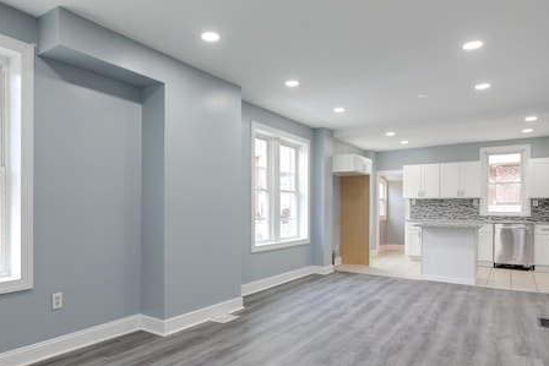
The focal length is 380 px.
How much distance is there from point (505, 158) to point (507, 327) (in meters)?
5.58

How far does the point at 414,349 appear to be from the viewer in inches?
129

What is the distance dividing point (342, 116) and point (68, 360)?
16.8 feet

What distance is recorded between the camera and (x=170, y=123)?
372cm

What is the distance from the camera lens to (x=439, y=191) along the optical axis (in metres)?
8.72

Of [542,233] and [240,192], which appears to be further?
[542,233]

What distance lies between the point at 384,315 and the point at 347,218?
12.7ft

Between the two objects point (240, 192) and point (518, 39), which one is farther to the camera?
point (240, 192)

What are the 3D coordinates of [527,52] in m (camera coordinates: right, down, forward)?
(2.39, -1.23, 3.87)

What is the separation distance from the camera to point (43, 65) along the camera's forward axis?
2.99 metres

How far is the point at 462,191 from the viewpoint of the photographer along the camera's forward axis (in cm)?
854

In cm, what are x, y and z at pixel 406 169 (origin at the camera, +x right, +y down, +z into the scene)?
(307, -28, 915)

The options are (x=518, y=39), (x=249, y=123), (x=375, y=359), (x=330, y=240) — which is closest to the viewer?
(x=375, y=359)

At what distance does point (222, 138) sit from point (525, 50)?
309cm

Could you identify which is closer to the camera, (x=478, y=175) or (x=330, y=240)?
(x=330, y=240)

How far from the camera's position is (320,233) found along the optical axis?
6.85 meters

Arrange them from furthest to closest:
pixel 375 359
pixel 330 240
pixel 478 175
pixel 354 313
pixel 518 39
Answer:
pixel 478 175 → pixel 330 240 → pixel 354 313 → pixel 518 39 → pixel 375 359

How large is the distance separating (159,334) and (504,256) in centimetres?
720

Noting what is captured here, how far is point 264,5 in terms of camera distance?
2.91m

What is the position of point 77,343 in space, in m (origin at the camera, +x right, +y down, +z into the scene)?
(-1.70, 1.39, 3.06)

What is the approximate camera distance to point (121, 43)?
3316mm

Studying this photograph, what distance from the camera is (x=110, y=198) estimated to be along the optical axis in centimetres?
343

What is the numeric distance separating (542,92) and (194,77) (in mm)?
4378
